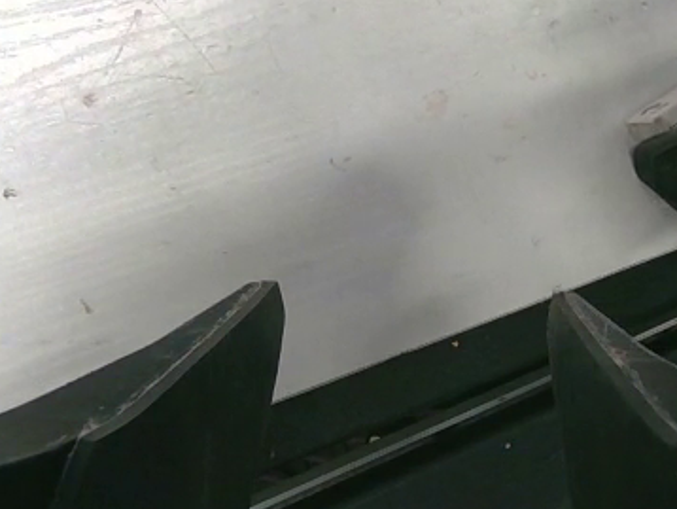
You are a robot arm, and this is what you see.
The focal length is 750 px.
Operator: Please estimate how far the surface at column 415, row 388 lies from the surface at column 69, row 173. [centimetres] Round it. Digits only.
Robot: 11
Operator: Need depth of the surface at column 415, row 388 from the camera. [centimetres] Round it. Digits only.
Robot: 22
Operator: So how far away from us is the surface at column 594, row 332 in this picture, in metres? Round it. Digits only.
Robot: 0.11
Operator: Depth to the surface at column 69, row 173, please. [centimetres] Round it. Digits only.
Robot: 19
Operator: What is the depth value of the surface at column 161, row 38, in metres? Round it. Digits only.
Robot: 0.19
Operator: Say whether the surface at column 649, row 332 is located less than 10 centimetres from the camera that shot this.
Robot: nope
